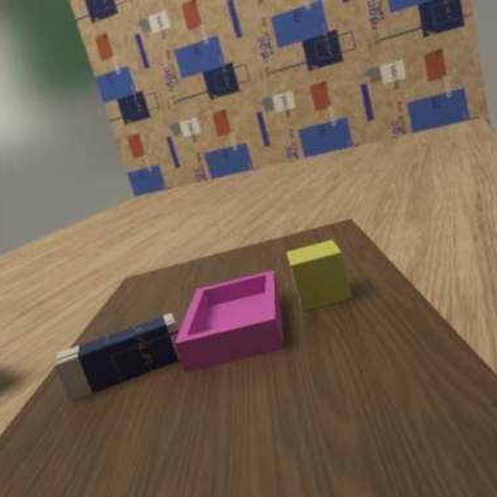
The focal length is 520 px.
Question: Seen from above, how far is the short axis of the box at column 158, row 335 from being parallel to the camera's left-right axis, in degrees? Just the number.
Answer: 78

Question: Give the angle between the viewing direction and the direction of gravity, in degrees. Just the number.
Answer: 76

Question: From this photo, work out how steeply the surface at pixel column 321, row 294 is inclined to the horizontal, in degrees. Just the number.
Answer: 90

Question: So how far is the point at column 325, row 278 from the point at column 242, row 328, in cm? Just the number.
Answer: 7.4

